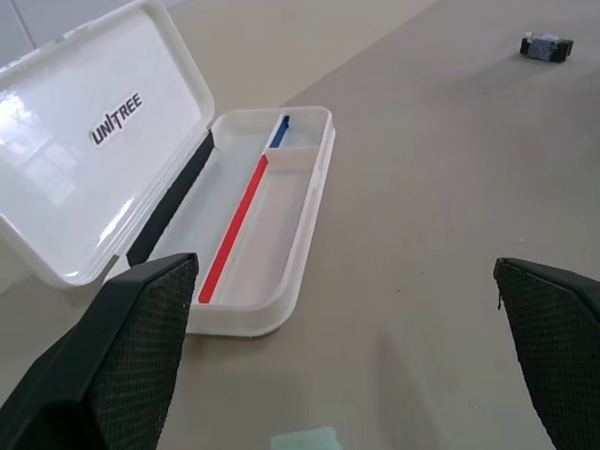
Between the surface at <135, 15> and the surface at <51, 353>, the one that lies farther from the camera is the surface at <135, 15>.
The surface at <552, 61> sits 42.3 cm from the camera.
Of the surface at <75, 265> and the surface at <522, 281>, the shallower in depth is the surface at <522, 281>.
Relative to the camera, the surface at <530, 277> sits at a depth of 8.5 cm.
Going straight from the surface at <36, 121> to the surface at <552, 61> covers 43.7 cm.
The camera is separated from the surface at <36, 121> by 19.5 cm.
